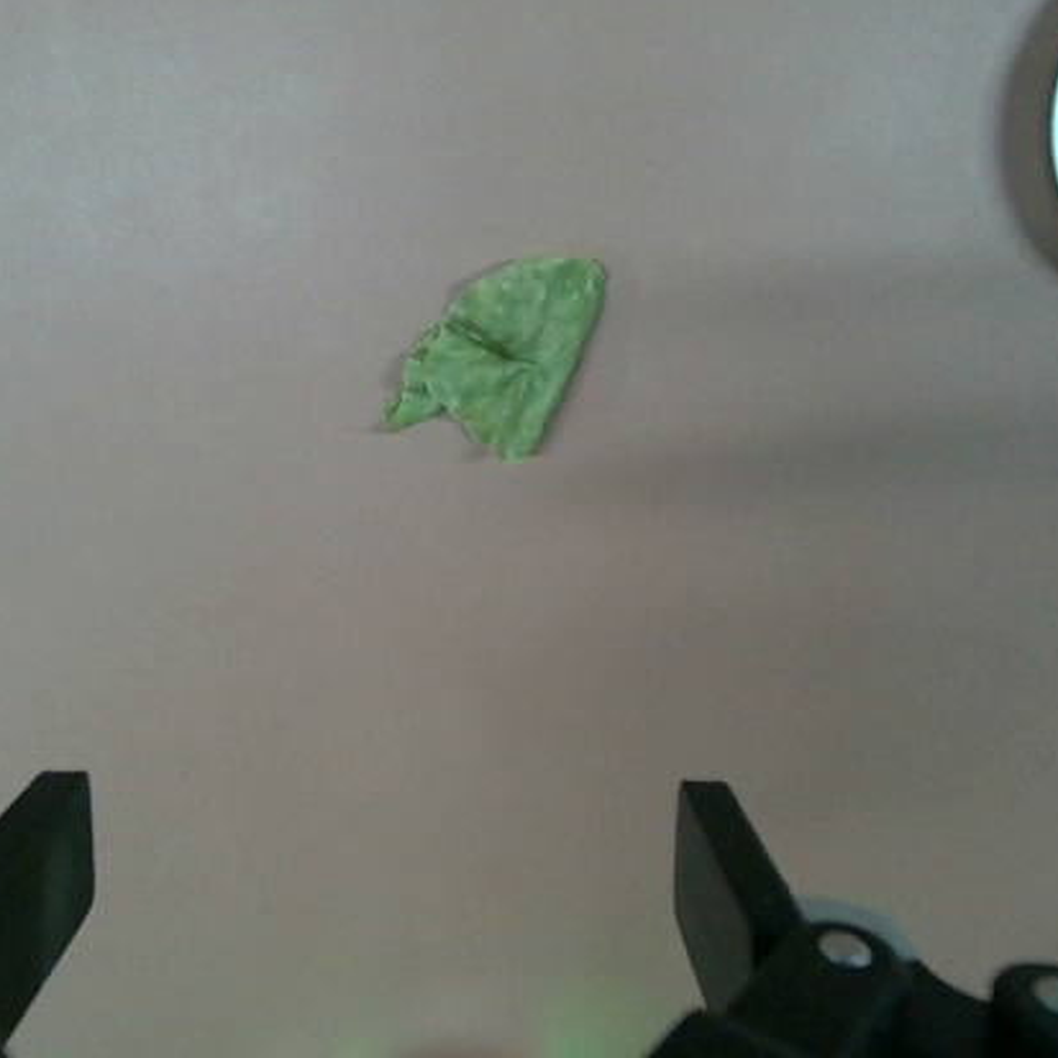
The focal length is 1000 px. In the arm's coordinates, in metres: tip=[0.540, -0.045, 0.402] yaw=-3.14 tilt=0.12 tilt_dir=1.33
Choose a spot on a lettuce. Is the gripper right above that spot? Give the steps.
Lettuce: pixel (505, 354)
Where the gripper would land: (451, 416)
Offset right in the image ~ 0.031 m
Offset up in the image ~ 0.036 m
Image right, in the arm's axes = (cos(yaw), sin(yaw)) = (cos(-3.14), sin(-3.14)) = (-1.000, -0.002)
Image up, in the arm's axes = (-sin(yaw), cos(yaw)) = (0.002, -1.000)
Move = offset right * image right + offset up * image up = 0.031 * (-1.000, -0.002) + 0.036 * (0.002, -1.000) = (-0.031, -0.036) m
Target = tip + move = (0.540, -0.045) + (-0.031, -0.036) = (0.509, -0.081) m
Length of the move = sqrt((-0.031)**2 + (-0.036)**2) = 0.048 m
Lined up (within 0.02 m)? 0.048 >= 0.02, so no
